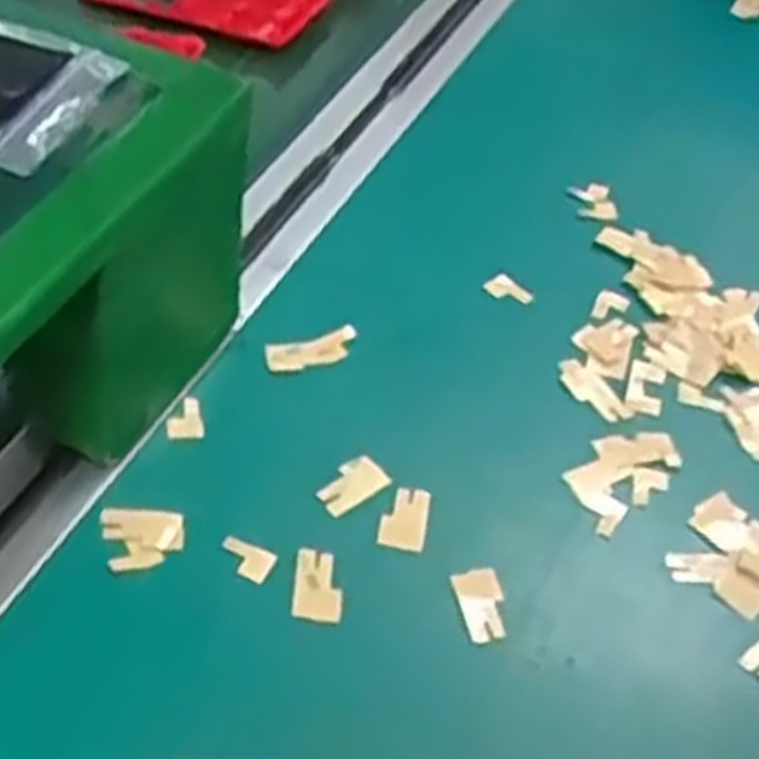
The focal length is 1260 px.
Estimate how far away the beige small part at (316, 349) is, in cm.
49.2
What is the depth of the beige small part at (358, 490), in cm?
44.8
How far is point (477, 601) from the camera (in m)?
0.415
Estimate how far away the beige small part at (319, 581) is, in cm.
41.7
